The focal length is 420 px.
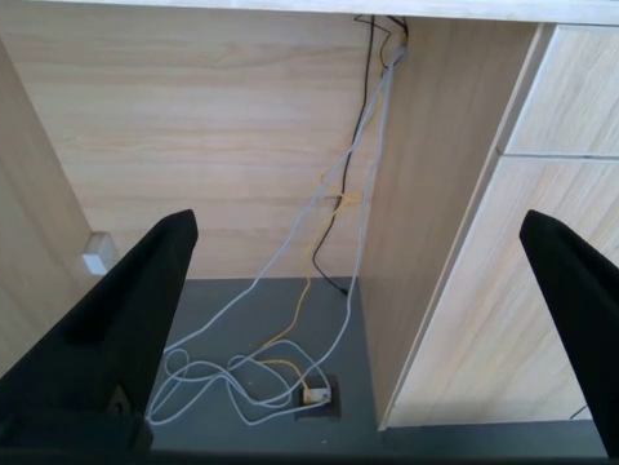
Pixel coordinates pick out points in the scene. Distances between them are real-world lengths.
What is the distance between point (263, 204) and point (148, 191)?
26.9 centimetres

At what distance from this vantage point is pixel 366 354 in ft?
3.678

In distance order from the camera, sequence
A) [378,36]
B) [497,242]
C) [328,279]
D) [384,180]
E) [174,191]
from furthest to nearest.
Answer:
1. [328,279]
2. [174,191]
3. [384,180]
4. [378,36]
5. [497,242]

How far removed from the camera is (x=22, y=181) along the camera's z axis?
2.863ft

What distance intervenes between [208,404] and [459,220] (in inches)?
31.89

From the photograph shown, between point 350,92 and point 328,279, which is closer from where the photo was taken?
point 350,92

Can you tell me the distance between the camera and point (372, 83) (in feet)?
2.830

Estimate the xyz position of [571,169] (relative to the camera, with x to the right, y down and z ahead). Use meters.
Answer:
(0.268, -0.063, 0.435)

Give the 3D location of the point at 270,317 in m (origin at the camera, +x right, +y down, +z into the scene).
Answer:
(-0.102, 0.232, 1.188)

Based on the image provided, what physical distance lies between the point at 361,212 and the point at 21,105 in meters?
0.742

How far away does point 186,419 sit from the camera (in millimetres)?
1044

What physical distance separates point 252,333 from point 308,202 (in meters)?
0.381

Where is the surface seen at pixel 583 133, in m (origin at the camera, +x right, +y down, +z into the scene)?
(0.261, -0.094, 0.406)

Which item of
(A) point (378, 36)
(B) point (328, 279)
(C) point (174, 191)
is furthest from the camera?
(B) point (328, 279)

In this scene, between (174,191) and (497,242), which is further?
(174,191)

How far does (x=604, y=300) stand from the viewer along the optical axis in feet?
0.301

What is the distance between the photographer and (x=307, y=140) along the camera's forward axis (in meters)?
0.960

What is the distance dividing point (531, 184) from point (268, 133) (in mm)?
615

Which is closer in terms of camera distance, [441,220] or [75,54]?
[441,220]

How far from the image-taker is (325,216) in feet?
3.627

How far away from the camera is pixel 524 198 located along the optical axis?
461mm

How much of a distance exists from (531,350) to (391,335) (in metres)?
0.263

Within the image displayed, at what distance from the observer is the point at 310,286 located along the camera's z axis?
49.20 inches
